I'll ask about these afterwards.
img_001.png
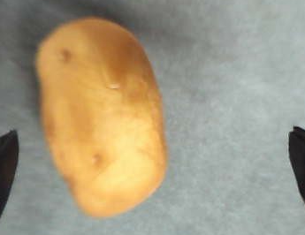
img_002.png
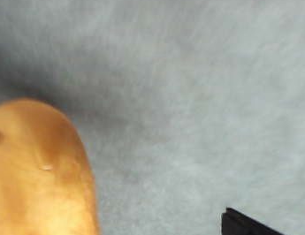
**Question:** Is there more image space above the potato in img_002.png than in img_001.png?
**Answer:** yes

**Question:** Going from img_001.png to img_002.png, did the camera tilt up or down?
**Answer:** up

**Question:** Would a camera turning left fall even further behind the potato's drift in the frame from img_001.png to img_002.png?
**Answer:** no

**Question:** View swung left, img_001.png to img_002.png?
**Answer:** no

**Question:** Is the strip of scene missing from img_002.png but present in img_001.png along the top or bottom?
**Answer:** bottom

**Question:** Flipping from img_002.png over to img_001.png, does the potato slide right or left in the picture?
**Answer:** right

